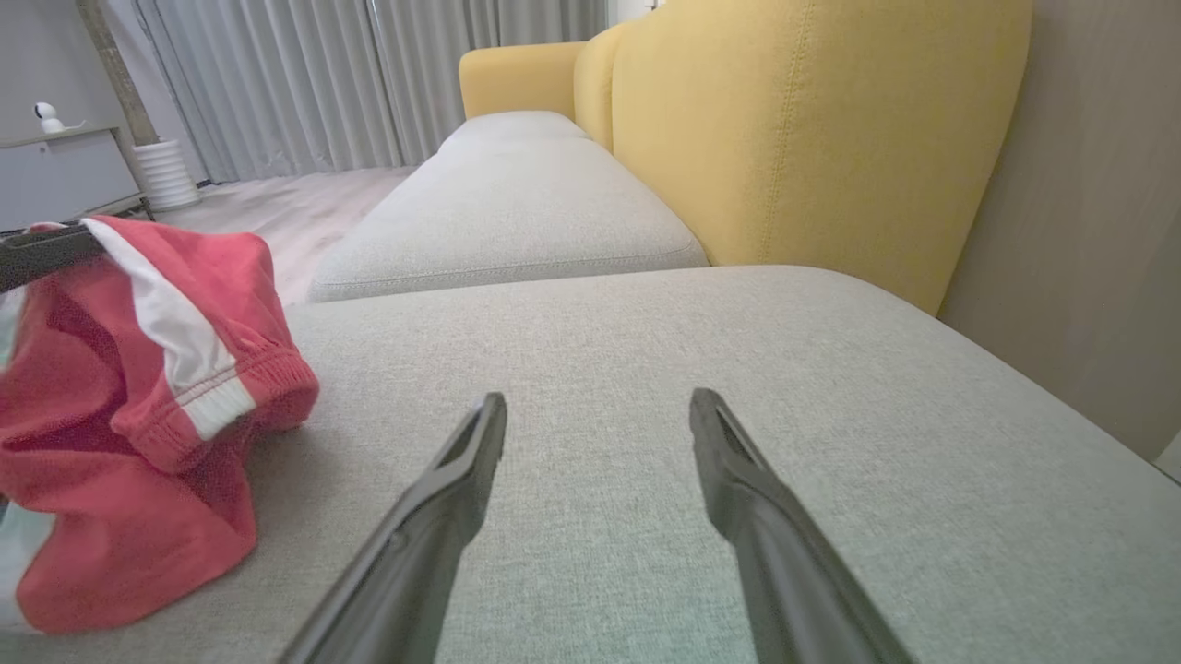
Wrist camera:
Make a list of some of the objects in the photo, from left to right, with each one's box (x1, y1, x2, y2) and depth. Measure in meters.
1. white plant pot: [133, 140, 200, 211], 2.568 m
2. gray curtain: [137, 0, 606, 182], 3.049 m

